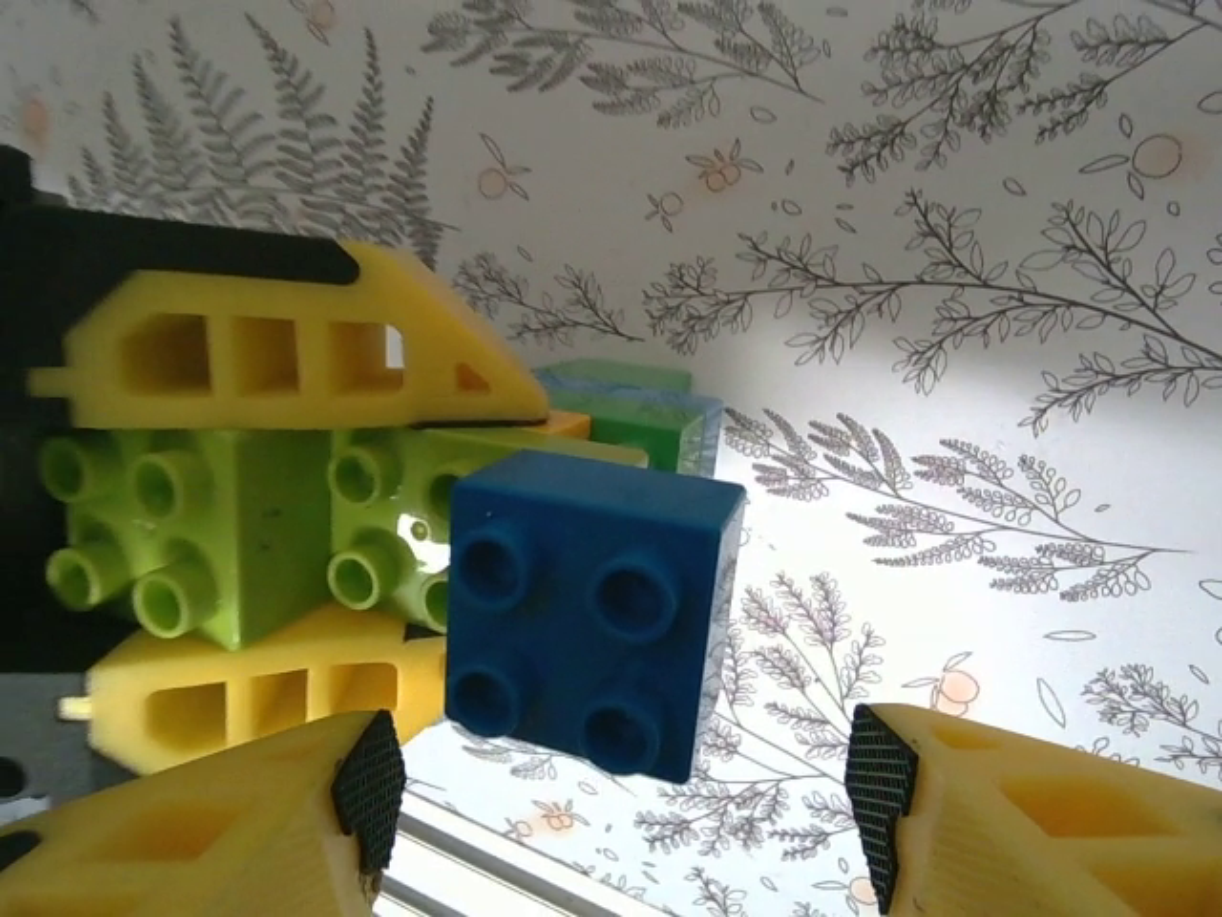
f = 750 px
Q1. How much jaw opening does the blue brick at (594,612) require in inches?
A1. Approx. 1.2 in.

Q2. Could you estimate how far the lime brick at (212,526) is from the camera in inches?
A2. Approx. 4.0 in.

